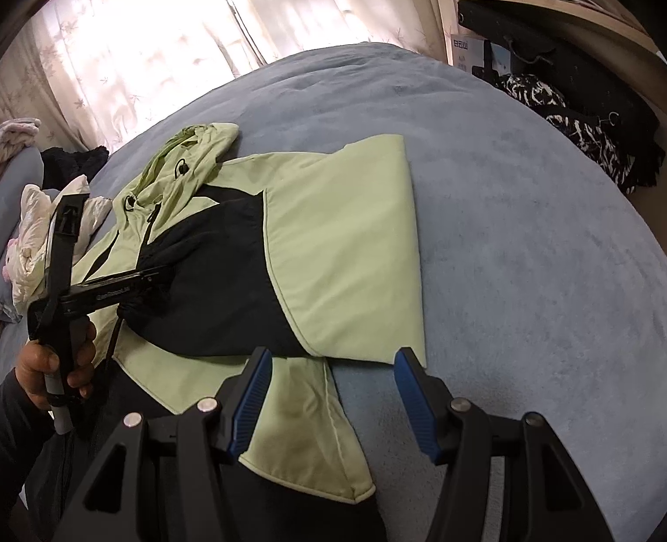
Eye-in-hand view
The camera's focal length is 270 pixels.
depth of the cuff at (137, 311)
=> 9 inches
How far is the cuff at (137, 311) to the blue-grey bed cover at (529, 244)?
=> 15 inches
Quick one: depth of the blue-grey bed cover at (529, 244)?
=> 7 inches
Distance, pixel (179, 234) to pixel (363, 319)?
=> 9 inches
